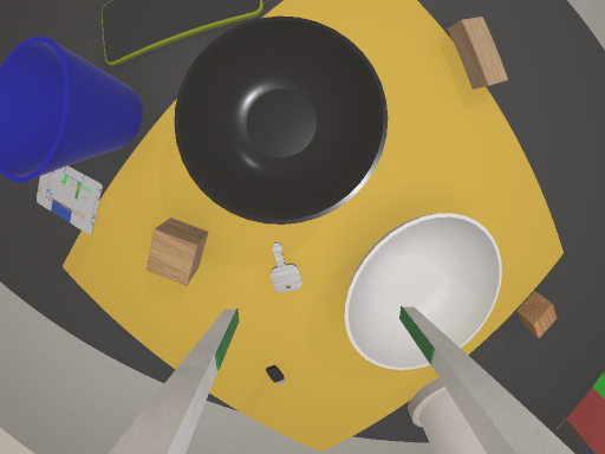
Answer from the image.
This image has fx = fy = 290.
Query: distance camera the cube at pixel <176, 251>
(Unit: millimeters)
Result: 205 millimeters
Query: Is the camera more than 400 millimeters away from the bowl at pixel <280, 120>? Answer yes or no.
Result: no
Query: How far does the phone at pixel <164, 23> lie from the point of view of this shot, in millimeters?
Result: 182 millimeters
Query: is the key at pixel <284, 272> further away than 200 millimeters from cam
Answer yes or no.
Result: yes
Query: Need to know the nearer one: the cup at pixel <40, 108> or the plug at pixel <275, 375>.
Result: the cup
